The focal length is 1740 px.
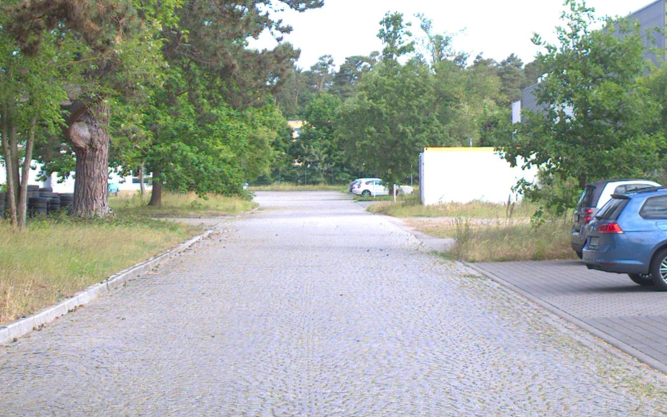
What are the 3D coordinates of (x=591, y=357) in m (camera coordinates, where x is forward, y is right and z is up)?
(15.91, 2.35, -1.35)

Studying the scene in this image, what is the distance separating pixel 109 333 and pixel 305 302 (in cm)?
425

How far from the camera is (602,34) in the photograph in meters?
36.5

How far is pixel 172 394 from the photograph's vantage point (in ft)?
41.1

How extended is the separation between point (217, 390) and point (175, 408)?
912 mm

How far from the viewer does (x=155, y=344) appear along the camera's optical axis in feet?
55.3

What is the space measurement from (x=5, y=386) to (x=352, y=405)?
3288 mm

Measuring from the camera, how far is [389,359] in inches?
592

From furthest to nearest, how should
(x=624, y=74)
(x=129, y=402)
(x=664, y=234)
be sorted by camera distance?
(x=624, y=74), (x=664, y=234), (x=129, y=402)

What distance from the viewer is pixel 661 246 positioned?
80.8 feet

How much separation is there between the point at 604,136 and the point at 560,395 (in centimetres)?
2369

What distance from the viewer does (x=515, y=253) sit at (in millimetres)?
34687

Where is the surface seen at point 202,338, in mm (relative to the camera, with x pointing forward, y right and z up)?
(17297, -1309, -1286)

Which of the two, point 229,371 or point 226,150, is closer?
point 229,371

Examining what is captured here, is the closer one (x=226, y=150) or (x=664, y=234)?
(x=664, y=234)

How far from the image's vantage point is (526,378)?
549 inches

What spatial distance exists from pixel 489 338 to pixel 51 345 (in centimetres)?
435

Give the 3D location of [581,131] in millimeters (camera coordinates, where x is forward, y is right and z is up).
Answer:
(36483, 5190, 1603)

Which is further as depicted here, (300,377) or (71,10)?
(71,10)

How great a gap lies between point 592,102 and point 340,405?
968 inches

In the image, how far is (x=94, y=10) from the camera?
73.0 ft

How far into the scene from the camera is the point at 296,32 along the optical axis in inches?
1936

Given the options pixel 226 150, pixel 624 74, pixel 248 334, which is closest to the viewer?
pixel 248 334
